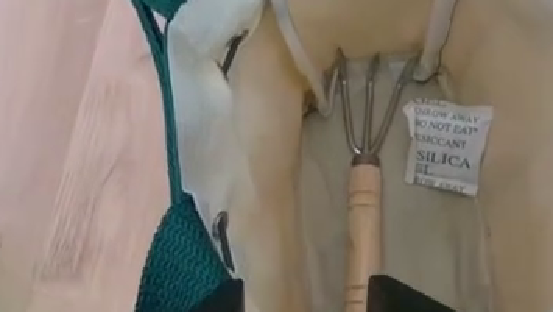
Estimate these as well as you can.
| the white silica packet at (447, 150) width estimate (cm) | 3 |
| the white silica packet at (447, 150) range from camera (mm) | 256 |
